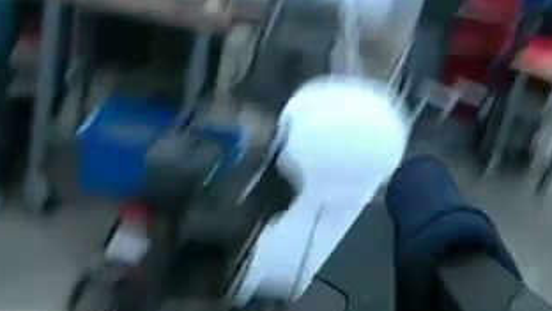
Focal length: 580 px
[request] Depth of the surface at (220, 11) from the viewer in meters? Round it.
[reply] 2.4 meters or so.
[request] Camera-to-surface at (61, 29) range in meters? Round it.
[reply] 2.4 meters.
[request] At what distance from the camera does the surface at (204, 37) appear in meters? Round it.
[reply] The surface at (204, 37) sits about 2.5 meters away.
